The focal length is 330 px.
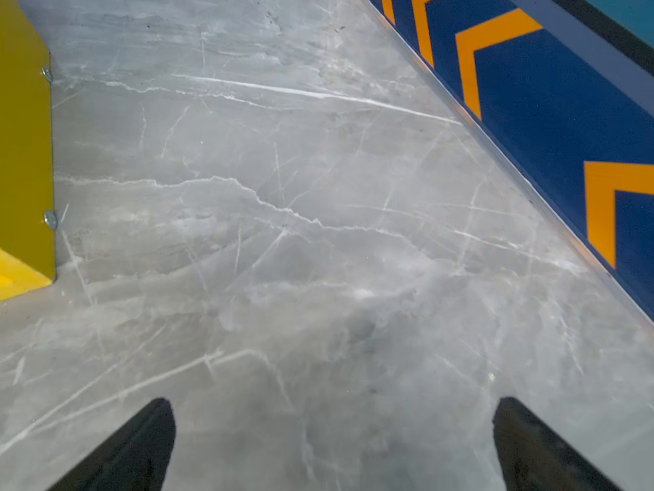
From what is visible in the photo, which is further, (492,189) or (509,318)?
(492,189)

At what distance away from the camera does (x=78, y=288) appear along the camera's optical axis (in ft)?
0.59

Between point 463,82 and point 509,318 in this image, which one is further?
point 463,82

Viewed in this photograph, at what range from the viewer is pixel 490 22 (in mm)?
272

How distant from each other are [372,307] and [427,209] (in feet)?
0.24

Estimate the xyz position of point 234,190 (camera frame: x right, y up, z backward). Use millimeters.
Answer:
(-60, 34, -213)

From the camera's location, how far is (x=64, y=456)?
14.8cm

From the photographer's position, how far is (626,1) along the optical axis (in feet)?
0.62

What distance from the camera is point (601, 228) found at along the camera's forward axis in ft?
0.82

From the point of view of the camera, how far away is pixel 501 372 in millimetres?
173

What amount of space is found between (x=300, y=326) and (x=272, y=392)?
0.03 metres

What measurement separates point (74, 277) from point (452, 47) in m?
0.36

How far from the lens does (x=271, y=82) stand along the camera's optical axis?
10.26 inches

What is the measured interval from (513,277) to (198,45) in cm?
29.7

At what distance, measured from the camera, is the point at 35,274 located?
168mm

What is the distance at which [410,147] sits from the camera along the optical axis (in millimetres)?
238

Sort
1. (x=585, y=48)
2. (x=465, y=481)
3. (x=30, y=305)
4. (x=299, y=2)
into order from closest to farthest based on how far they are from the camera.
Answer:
(x=465, y=481) < (x=30, y=305) < (x=585, y=48) < (x=299, y=2)

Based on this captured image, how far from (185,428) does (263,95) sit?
0.699ft

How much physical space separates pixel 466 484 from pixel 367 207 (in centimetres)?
14.3

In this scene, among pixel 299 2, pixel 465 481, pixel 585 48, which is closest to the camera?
pixel 465 481

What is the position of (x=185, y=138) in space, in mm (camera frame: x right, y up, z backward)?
(-100, 71, -229)

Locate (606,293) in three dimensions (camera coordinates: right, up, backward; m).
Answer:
(0.168, -0.026, -0.195)

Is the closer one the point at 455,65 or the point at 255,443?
the point at 255,443
